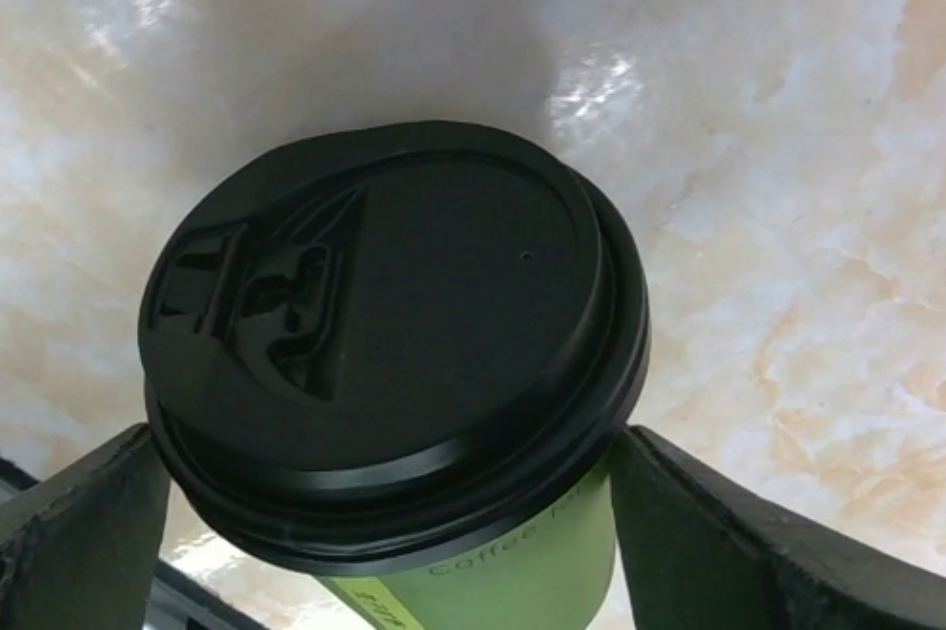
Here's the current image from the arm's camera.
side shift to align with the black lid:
0.1 cm to the right
